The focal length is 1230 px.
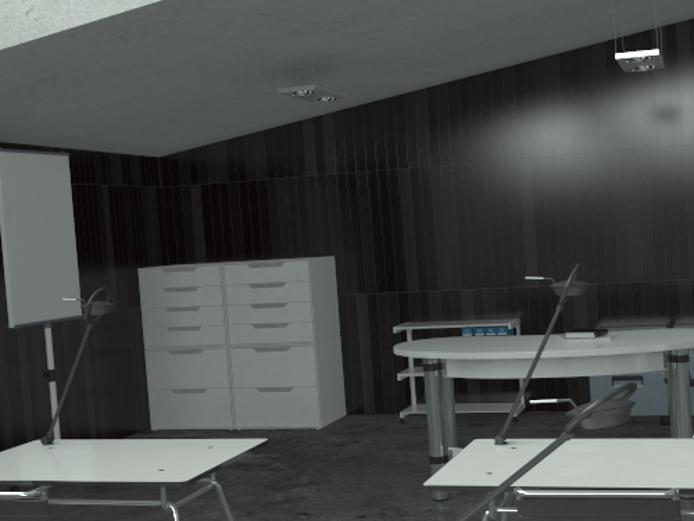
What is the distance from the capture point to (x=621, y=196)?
833cm

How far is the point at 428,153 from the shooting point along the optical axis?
869cm

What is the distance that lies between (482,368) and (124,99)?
2.49 meters

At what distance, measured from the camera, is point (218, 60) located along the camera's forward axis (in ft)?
20.5

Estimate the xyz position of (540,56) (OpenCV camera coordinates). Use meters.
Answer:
(1.30, -1.37, 8.39)

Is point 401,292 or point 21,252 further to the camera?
point 401,292

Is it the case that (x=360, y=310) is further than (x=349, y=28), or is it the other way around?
(x=360, y=310)

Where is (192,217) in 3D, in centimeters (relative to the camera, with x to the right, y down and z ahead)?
(-116, -32, 922)

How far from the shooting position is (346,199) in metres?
8.87

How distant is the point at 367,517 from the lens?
18.8ft

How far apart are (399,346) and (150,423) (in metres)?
3.21

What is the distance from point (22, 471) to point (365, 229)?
5275 mm

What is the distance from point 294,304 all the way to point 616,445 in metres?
4.87

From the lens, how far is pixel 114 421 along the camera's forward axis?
8.32m

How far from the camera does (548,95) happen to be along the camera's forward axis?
27.7 ft

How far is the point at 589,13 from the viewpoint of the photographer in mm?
7183

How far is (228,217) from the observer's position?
360 inches

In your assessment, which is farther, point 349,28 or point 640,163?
point 640,163

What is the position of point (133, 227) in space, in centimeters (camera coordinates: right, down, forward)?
(-153, -24, 879)

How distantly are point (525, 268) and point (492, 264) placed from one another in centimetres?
23

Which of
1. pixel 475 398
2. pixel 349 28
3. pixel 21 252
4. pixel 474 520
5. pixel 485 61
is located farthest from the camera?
pixel 475 398

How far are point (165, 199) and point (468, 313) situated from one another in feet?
8.04

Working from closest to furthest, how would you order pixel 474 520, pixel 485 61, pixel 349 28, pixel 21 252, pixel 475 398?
pixel 474 520 → pixel 349 28 → pixel 21 252 → pixel 485 61 → pixel 475 398
